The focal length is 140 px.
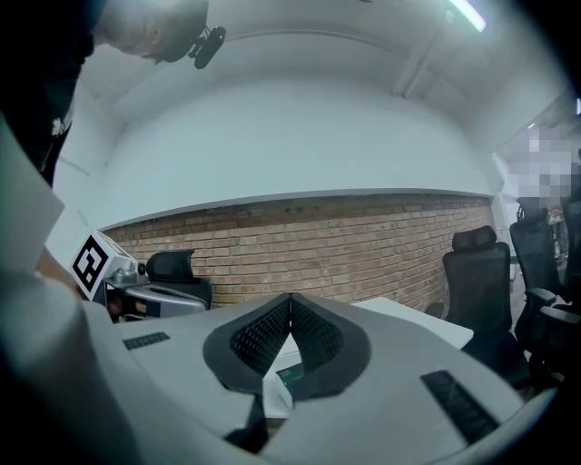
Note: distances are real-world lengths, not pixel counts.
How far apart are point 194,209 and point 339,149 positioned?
1.01 m

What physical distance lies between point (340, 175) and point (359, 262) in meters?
0.54

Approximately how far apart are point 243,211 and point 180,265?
1.583ft

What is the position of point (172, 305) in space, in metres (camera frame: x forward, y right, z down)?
(0.113, -0.133, 0.086)

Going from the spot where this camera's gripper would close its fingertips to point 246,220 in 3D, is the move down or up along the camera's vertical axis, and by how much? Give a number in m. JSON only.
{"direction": "up", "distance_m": 0.109}

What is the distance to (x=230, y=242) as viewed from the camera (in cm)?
81.3

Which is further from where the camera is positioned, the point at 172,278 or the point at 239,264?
the point at 239,264

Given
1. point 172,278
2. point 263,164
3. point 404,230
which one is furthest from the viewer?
point 404,230

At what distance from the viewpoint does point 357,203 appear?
86.4 cm

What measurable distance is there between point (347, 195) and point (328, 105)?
0.79m

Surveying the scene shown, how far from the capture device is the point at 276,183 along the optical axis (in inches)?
29.06

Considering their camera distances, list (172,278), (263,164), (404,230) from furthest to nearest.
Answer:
(404,230)
(263,164)
(172,278)

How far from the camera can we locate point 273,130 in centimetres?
81.2

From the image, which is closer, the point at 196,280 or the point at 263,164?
the point at 196,280

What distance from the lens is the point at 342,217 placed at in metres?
0.84

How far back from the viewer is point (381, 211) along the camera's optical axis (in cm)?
85.5

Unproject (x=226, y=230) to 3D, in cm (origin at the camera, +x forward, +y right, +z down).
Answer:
(82.8, -41.9, 0.7)

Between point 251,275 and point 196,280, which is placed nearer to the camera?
point 196,280

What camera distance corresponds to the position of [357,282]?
76.3cm

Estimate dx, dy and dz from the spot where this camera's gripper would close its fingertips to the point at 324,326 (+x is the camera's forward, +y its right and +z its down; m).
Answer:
(-0.042, 0.025, 0.000)

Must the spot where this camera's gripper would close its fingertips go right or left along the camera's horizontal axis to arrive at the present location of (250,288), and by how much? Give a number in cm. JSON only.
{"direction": "left", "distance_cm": 24.2}

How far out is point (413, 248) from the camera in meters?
0.80

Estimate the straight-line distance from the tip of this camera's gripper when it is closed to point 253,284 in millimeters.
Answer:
745

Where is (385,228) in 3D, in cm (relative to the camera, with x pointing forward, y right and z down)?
(83.1, 63.4, -0.4)

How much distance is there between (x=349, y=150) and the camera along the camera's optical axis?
2.590 feet

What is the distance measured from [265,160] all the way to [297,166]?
0.641 feet

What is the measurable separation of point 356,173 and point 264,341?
0.90 m
